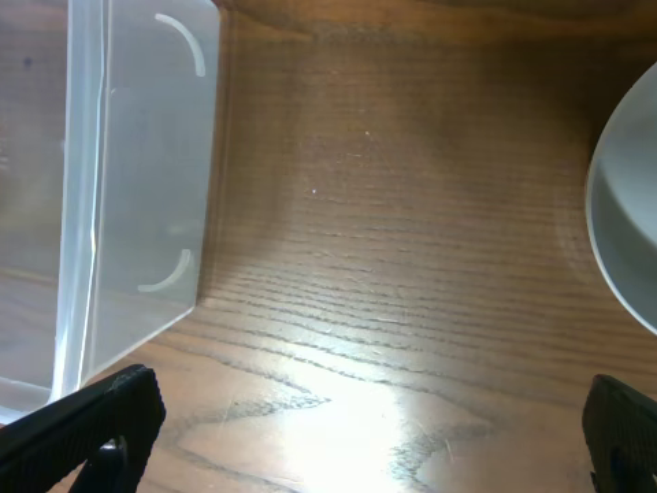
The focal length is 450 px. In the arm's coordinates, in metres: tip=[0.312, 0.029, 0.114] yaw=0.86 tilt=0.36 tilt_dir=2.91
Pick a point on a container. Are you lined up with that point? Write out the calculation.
Container: at (30, 259)
Spot straight below the gripper: (410, 286)
Gap right in the picture ≈ -0.221 m
Gap up in the picture ≈ 0.007 m
Picture right, in the arm's axes = (cos(yaw), sin(yaw)) = (cos(0.86), sin(0.86)) = (0.652, 0.758)
Picture up, in the arm's axes = (-sin(yaw), cos(yaw)) = (-0.758, 0.652)
Move = gap right * picture right + gap up * picture up = -0.221 * (0.652, 0.758) + 0.007 * (-0.758, 0.652) = (-0.149, -0.163) m
Target = tip + move = (0.312, 0.029) + (-0.149, -0.163) = (0.163, -0.134) m
Distance to move = sqrt((-0.149)^2 + (-0.163)^2) = 0.221 m
Lined up (within 0.02 m)? 0.221 >= 0.02, so no
